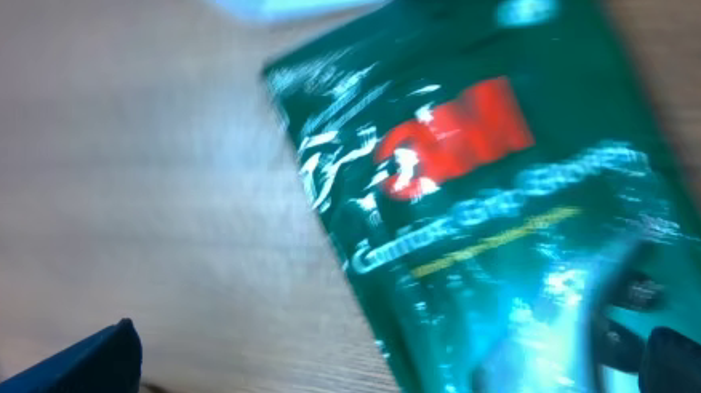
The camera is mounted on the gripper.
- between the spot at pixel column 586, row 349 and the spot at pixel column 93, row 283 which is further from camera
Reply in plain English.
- Of the spot at pixel column 586, row 349 and the spot at pixel column 93, row 283, the more distant from the viewpoint is the spot at pixel column 93, row 283.
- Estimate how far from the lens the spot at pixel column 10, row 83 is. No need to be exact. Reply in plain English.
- The distance from the camera to the spot at pixel column 10, row 83 comes out to 14 in.
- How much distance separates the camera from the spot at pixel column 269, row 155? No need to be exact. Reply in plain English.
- The spot at pixel column 269, row 155 sits 10 in from the camera.
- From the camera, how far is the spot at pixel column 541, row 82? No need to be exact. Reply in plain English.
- The spot at pixel column 541, row 82 sits 7 in from the camera.
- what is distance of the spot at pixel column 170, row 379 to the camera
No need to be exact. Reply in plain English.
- Seen from the camera, the spot at pixel column 170, row 379 lies at a depth of 11 in.
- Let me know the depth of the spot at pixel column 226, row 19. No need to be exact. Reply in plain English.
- The depth of the spot at pixel column 226, row 19 is 11 in.
